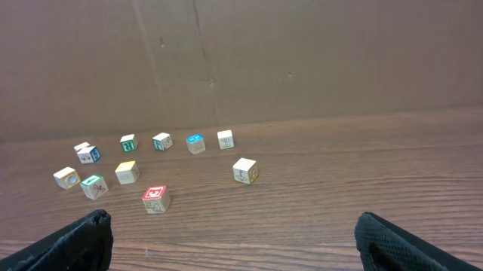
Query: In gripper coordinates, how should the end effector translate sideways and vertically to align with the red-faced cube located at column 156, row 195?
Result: Left 12.7 centimeters, down 16.7 centimeters.
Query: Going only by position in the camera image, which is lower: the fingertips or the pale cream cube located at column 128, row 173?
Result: The fingertips.
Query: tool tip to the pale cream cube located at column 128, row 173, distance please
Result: About 41.7 centimeters.
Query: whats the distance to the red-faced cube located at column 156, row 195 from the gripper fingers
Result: About 30.8 centimeters.
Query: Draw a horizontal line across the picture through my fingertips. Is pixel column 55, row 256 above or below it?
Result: Below.
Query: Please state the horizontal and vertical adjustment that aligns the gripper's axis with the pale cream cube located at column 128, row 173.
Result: Left 20.8 centimeters, down 18.4 centimeters.
